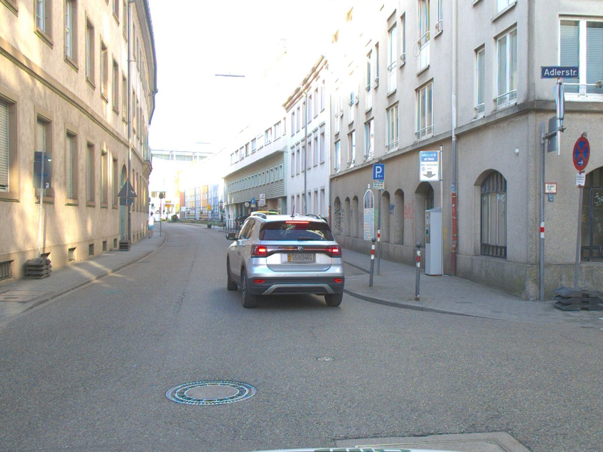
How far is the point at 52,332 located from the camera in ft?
27.8

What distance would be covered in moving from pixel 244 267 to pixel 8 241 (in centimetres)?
665

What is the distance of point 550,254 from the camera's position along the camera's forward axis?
38.1 ft

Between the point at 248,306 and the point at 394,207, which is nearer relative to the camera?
the point at 248,306

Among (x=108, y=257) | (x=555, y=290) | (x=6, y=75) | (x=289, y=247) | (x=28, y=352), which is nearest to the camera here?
(x=28, y=352)

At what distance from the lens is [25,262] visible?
1512 cm

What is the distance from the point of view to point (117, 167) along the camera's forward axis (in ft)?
95.3

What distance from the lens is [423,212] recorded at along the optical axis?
18.7 metres

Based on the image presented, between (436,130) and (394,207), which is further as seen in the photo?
(394,207)

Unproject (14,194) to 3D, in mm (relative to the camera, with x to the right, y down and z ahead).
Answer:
(-6604, -684, 14376)

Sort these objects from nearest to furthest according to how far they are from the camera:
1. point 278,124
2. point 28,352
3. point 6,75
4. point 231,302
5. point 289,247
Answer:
point 28,352, point 289,247, point 231,302, point 6,75, point 278,124

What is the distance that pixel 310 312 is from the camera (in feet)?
31.6

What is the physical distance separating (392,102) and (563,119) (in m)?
10.0

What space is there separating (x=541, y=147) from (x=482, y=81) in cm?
320

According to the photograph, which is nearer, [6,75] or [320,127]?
[6,75]

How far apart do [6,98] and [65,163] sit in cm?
509

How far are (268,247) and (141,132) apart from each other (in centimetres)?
3316

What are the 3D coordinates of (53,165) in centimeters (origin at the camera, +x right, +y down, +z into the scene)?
(-700, -163, 1754)

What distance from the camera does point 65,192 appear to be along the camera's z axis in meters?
18.8

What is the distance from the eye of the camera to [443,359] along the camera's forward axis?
20.9 ft

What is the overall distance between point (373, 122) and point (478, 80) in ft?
33.7

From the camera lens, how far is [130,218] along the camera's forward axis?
3277 centimetres

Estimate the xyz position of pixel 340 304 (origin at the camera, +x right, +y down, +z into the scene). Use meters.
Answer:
(0.67, 1.29, 10.44)
